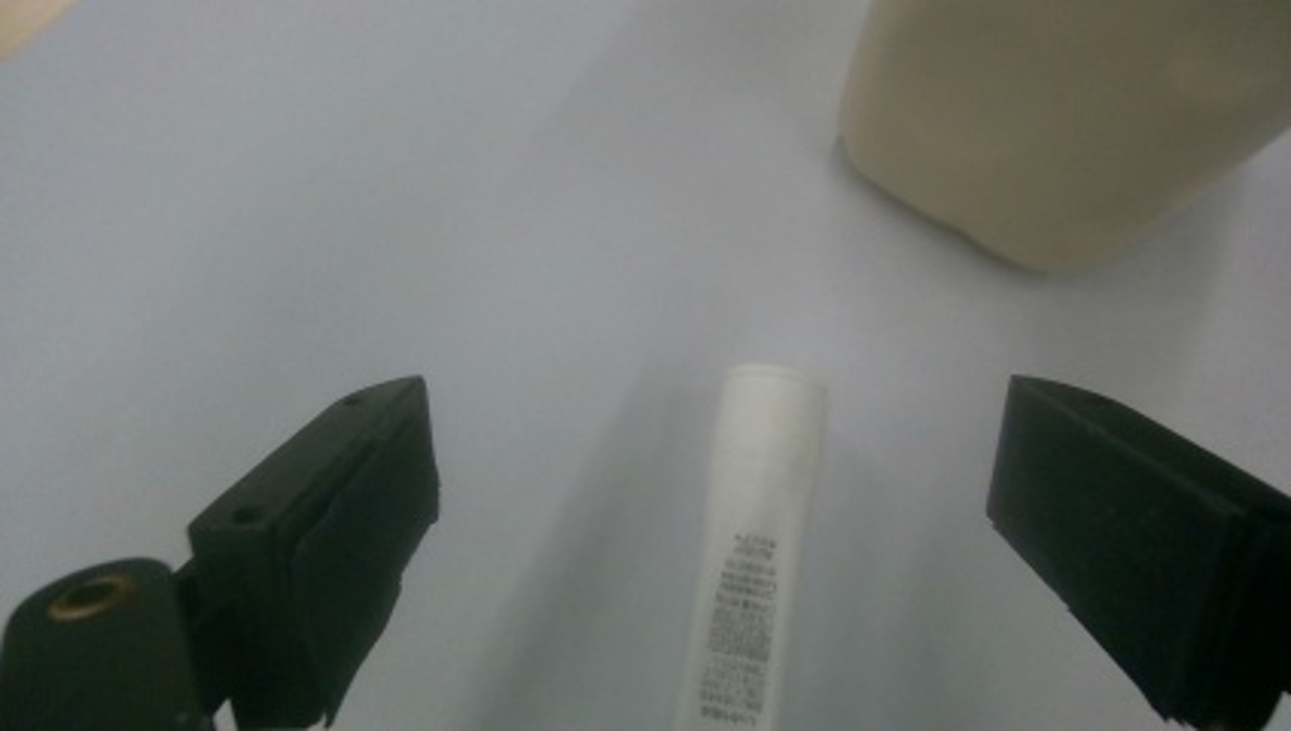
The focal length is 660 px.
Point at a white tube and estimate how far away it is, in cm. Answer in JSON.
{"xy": [768, 437], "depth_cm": 14.3}
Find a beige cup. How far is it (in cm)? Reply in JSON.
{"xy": [1045, 114], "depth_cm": 13.0}
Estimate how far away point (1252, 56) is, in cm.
10.2
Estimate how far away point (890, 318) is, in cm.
17.4
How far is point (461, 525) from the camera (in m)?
0.158
